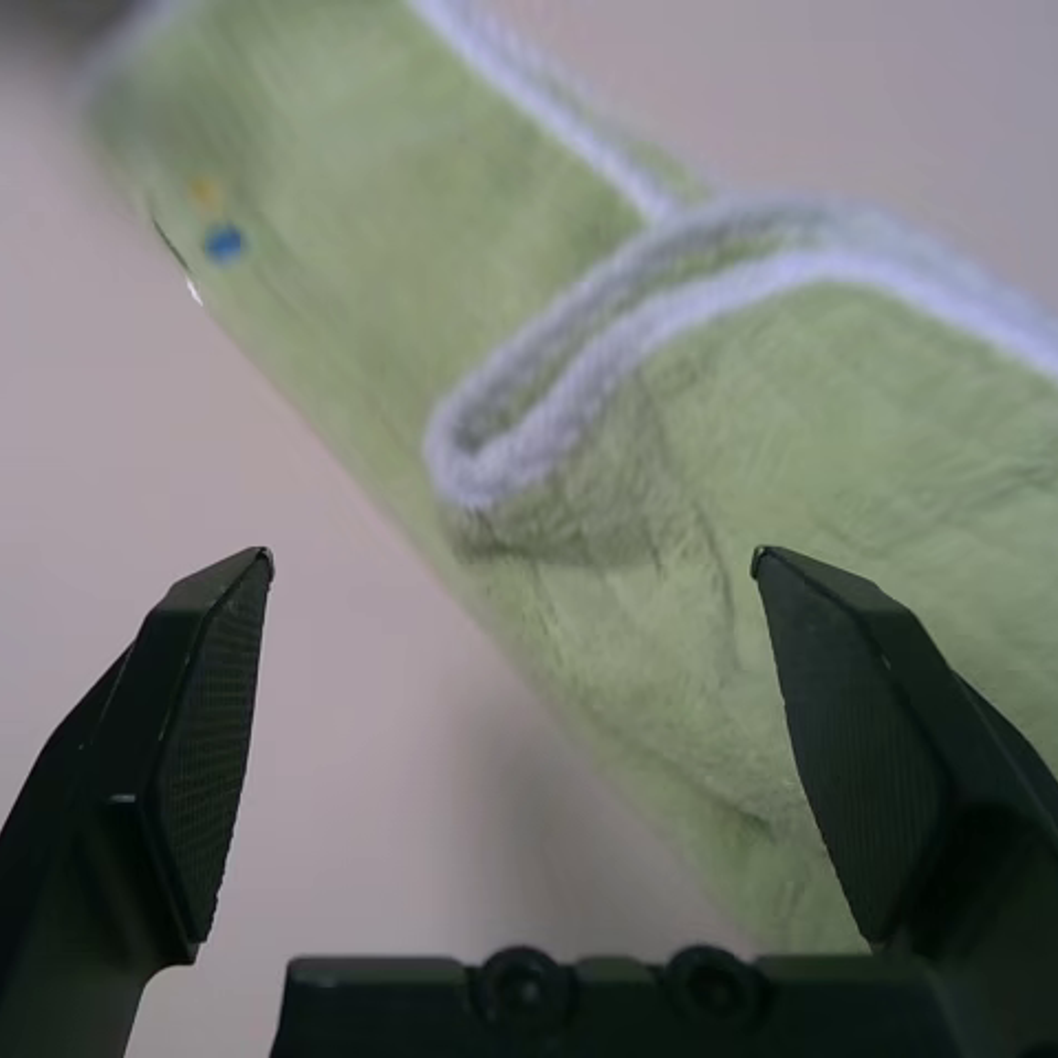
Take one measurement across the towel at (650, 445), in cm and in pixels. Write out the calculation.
True span ≈ 14.4 cm
Opposite edges: (465, 605), (905, 227)
Apparent span = √((905 - 465)² + (605 - 227)²) = 580 px
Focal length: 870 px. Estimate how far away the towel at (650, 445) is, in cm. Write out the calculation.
Distance = focal length · true span / apparent span = 870 · 14.4 / 580 = 21.6 cm
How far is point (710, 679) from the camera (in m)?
0.20
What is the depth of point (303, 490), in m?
0.24
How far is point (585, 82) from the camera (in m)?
0.25
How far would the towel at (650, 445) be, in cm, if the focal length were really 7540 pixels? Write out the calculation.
Distance = focal length · true span / apparent span = 7540 · 14.4 / 580 = 187.2 cm
